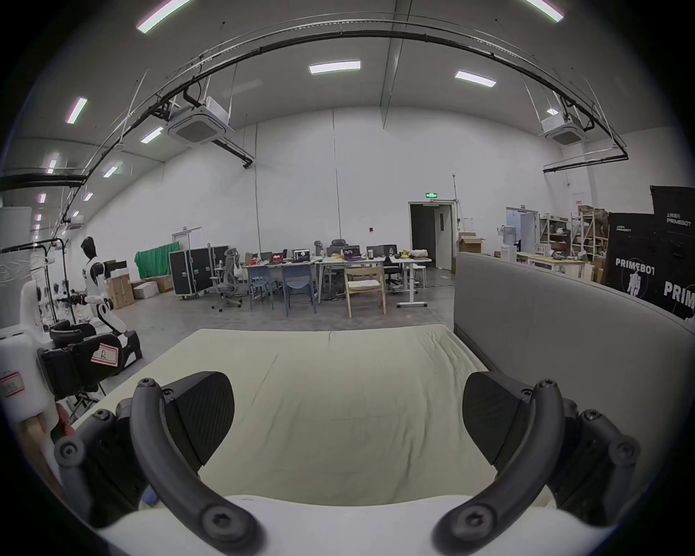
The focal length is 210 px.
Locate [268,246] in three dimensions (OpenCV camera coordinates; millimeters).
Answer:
(-2472, -1004, 6112)

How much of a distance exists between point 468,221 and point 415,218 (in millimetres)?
1807

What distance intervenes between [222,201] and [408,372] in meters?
7.418

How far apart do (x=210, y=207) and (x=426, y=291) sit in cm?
723.1

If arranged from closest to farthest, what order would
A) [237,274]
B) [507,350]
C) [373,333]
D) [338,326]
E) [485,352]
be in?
[507,350] → [485,352] → [373,333] → [338,326] → [237,274]

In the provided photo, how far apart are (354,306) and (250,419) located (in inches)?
116.12

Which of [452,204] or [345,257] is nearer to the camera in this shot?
[345,257]

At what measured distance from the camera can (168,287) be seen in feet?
18.440

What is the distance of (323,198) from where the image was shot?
579.4cm

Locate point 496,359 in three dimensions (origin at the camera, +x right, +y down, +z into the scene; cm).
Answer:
(68.2, 37.0, 73.5)

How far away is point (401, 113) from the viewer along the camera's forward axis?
5145 mm

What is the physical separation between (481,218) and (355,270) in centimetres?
555.0

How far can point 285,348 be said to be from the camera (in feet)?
3.907

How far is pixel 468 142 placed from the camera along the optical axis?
5196mm

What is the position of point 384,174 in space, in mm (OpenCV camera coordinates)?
(1102, -3095, 5601)

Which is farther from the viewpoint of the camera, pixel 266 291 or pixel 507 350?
pixel 266 291

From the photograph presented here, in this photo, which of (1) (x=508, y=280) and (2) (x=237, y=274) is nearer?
(1) (x=508, y=280)

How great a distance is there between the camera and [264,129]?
212.31 inches

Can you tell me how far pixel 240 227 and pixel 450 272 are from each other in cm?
690.9

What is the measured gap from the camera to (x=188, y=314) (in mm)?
3364

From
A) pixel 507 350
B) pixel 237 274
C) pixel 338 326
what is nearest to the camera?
pixel 507 350

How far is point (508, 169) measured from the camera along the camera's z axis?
5.288m

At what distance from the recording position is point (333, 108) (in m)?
5.203
